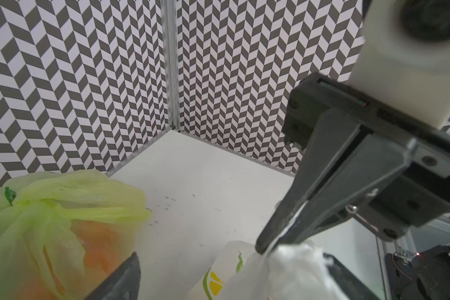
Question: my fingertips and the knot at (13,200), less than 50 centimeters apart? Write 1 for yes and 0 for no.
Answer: 1

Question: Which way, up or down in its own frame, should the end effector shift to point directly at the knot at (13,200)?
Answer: down

